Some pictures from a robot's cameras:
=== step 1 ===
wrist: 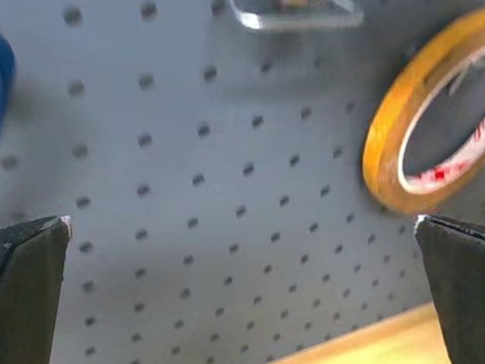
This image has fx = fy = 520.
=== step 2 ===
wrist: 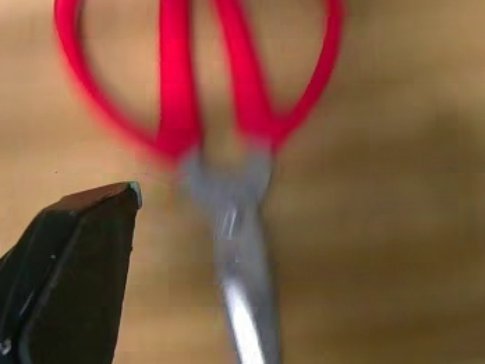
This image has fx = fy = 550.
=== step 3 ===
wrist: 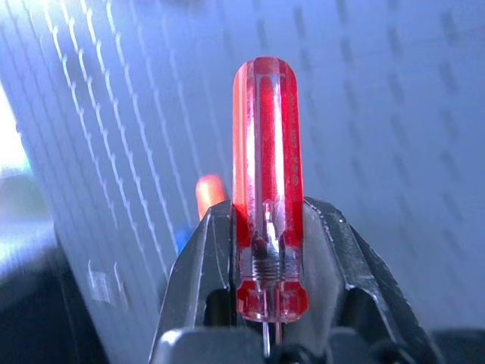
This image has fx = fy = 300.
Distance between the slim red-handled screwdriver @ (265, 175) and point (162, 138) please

0.207 metres.

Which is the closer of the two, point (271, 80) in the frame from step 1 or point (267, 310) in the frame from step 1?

Point (271, 80) in the frame from step 1.

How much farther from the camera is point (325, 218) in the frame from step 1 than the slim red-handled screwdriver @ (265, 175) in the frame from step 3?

0.207 metres.

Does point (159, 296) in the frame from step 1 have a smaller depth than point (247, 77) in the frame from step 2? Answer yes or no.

No.

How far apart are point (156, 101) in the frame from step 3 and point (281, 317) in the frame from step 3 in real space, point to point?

0.232 metres.

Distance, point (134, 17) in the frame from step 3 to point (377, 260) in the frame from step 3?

0.273 metres.

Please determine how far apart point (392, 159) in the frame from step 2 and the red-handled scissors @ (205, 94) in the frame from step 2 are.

0.055 metres.

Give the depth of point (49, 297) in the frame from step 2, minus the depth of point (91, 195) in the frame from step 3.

-0.287 metres.

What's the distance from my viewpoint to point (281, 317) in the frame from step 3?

0.090 metres.

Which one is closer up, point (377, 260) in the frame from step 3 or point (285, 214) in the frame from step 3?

Point (377, 260) in the frame from step 3.

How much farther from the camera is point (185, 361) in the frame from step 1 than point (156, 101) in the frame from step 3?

0.044 metres.

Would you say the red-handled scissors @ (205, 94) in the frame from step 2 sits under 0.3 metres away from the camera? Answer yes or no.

Yes.

